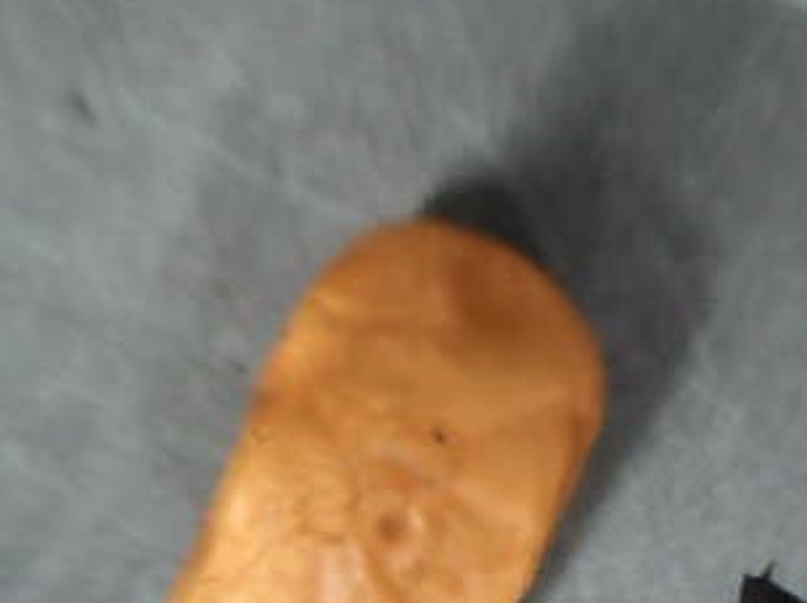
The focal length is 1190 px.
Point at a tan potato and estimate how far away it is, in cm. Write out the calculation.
Pixel: (422, 427)
Endpoints: (234, 454), (527, 583)
Size in pixels = √((527 − 234)² + (583 − 454)²) = 320 px
Actual size ≈ 4.6 cm
Depth = focal length × actual size / size in pixels = 1190 × 4.6 / 320 = 17.1 cm
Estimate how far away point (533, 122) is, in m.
0.20
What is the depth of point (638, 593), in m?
0.21
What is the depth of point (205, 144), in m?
0.22
